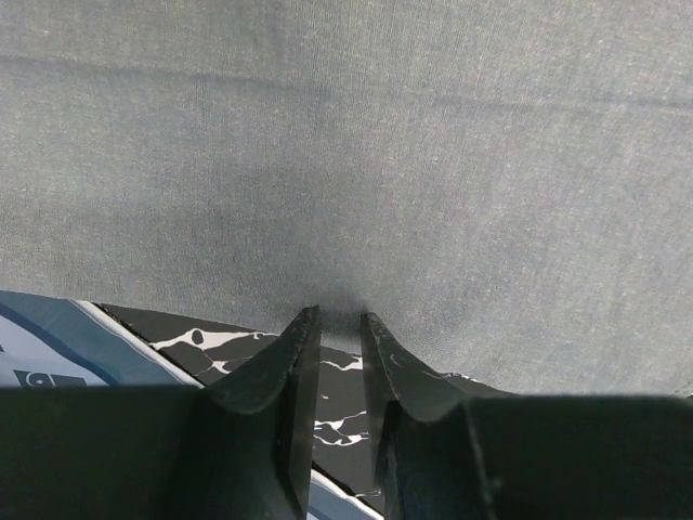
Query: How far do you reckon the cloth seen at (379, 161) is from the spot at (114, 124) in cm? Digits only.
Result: 7.8
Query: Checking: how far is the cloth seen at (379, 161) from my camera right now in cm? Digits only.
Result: 12.2
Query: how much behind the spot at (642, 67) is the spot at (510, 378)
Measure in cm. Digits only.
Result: 5.7
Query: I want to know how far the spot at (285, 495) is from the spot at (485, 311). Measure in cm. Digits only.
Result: 9.4
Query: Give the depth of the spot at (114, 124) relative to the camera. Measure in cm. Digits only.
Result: 12.1
